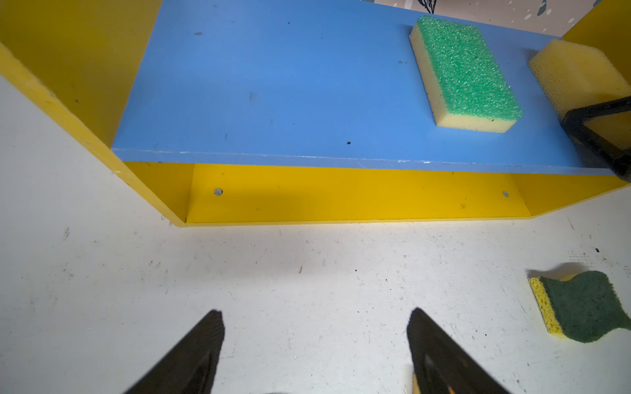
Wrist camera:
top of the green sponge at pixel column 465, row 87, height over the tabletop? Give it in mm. 162
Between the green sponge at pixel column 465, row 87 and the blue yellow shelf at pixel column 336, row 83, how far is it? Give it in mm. 108
